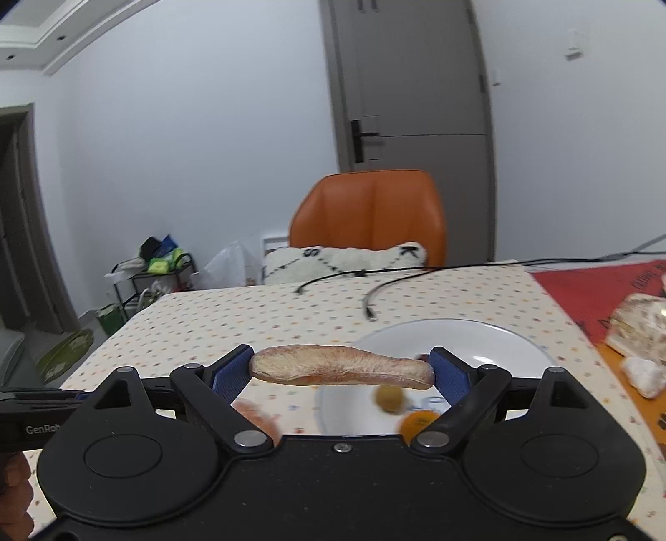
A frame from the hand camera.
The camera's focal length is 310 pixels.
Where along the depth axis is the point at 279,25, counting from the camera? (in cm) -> About 132.9 cm.
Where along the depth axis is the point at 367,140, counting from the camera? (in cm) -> About 153.6 cm.
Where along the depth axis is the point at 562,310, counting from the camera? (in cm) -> About 33.4 cm.
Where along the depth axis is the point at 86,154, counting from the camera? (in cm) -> About 165.6 cm.
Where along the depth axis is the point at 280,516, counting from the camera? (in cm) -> About 3.6 cm.
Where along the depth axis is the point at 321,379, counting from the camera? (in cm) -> About 11.9 cm.
